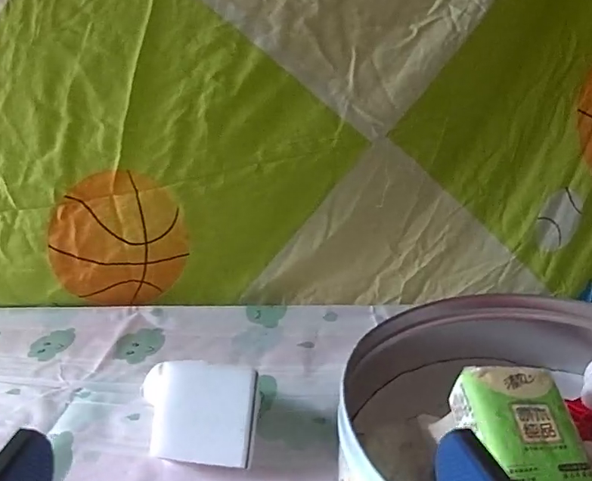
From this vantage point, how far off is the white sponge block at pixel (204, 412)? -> 9.2 inches
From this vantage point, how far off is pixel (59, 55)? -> 14.4 inches
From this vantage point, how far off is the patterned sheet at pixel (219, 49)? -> 14.8 inches
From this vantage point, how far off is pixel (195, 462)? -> 8.8 inches
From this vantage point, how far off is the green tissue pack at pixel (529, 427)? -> 6.2 inches
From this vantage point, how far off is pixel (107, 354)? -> 14.8 inches
